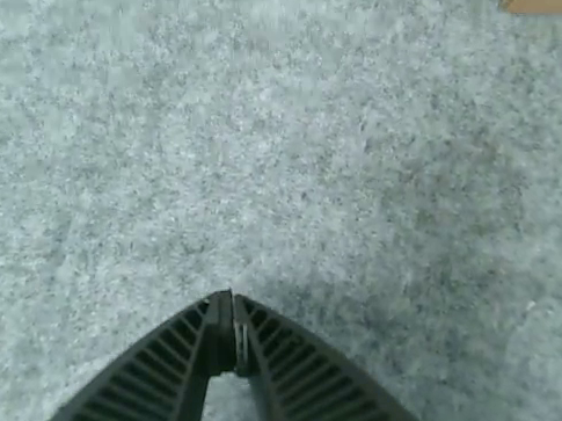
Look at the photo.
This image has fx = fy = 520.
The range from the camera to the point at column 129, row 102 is 184 millimeters.
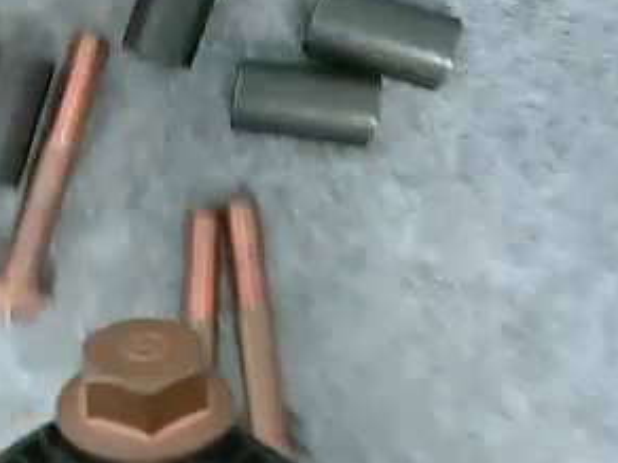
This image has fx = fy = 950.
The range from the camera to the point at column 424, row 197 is 247 millimeters.
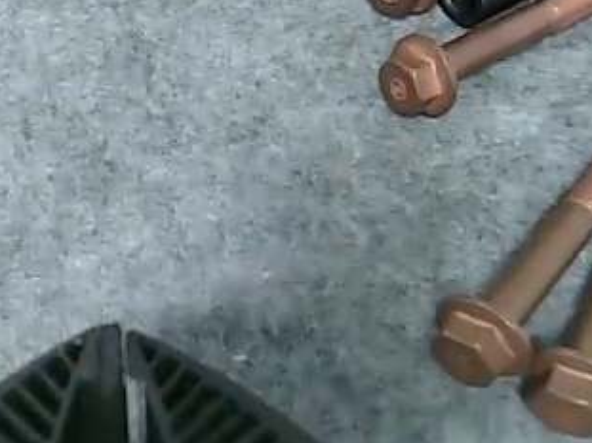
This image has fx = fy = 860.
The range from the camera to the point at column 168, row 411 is 112 millimeters.
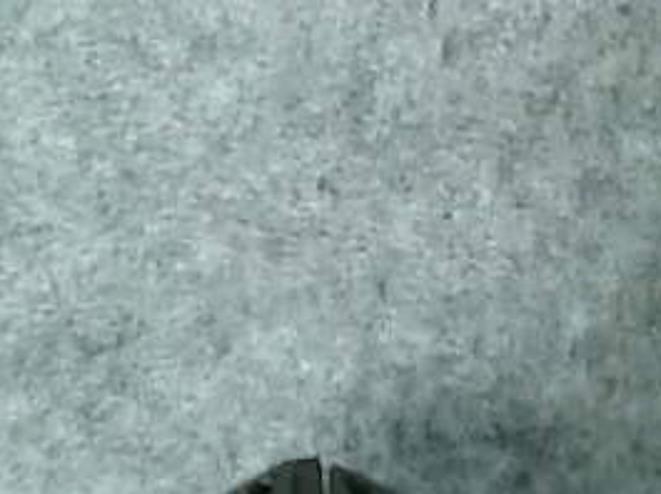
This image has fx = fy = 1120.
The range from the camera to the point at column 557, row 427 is 154 millimeters.
